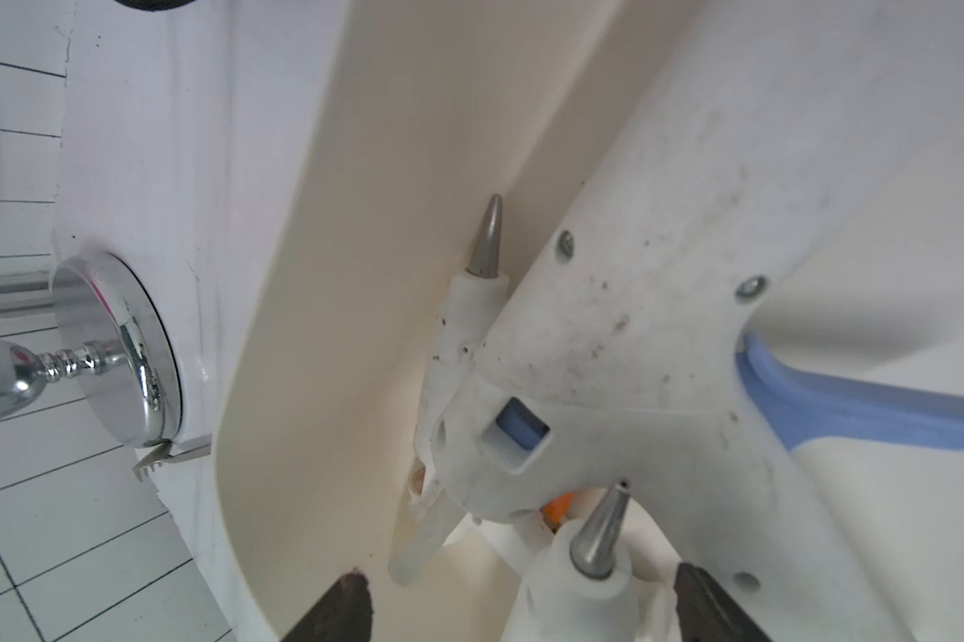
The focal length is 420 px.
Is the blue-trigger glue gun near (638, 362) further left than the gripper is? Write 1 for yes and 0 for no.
0
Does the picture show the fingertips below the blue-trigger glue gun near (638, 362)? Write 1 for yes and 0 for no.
1
